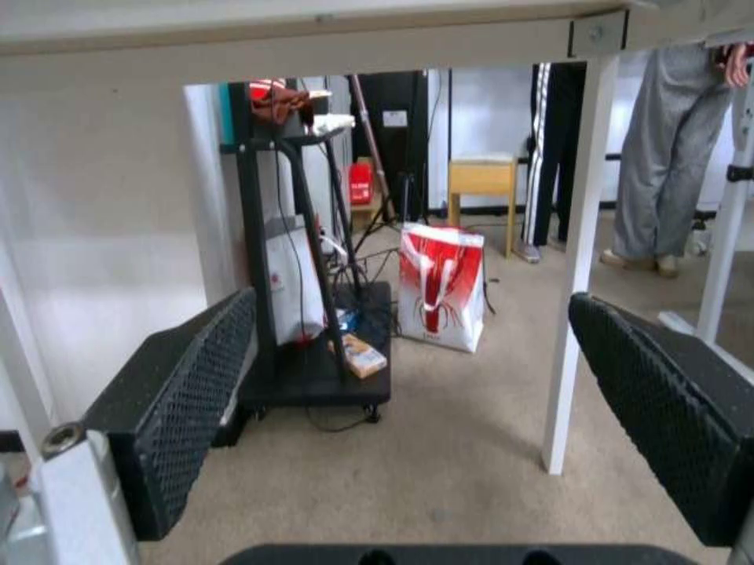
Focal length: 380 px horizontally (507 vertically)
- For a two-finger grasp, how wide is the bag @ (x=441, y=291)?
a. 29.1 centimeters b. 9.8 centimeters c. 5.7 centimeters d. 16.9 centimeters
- a.
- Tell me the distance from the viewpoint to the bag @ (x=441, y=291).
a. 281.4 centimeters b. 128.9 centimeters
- b.
